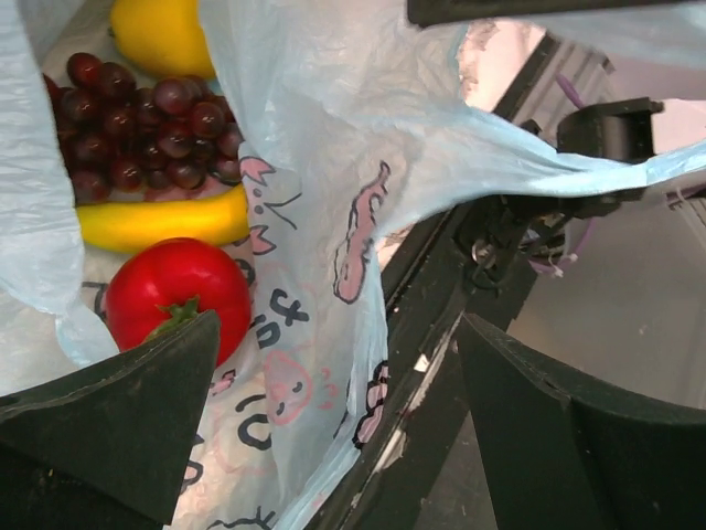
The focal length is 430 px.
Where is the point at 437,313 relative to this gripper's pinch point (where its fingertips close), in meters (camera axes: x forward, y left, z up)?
(0.254, -0.082, -0.021)

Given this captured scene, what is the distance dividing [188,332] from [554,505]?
0.099 m

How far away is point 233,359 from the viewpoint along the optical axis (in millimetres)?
294

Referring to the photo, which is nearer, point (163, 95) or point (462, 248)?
point (163, 95)

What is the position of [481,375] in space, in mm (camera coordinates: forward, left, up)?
(125, -36, -30)

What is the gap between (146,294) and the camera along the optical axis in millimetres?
226

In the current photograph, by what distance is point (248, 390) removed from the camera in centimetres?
30.7

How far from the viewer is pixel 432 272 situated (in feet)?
1.334

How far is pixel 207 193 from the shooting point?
0.291 m

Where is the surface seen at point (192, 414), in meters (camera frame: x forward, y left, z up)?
(0.125, 0.048, -0.042)

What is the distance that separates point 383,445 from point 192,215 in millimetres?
235

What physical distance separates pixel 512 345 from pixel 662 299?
636 millimetres

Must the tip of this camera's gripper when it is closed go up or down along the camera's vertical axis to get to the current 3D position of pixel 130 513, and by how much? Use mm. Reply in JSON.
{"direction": "down", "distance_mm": 33}

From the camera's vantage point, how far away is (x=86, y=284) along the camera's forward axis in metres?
0.263

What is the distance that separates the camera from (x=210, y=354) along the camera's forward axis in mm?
141

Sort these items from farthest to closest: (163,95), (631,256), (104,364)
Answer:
(631,256), (163,95), (104,364)

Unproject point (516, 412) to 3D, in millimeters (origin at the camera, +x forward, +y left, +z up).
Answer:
(98, -37, -32)

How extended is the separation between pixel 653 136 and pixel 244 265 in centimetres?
32.4

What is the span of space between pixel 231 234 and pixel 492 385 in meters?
0.217

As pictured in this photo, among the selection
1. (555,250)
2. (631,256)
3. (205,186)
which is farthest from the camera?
(631,256)

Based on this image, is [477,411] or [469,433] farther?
[469,433]

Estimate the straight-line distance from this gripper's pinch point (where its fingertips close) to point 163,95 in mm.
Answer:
172

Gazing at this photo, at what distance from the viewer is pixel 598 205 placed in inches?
14.03

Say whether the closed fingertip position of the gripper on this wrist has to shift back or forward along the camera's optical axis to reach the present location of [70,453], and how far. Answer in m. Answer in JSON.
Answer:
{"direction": "back", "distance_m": 0.077}

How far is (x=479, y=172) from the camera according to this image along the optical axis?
19.1 cm

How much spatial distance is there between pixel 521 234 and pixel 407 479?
27.3 centimetres
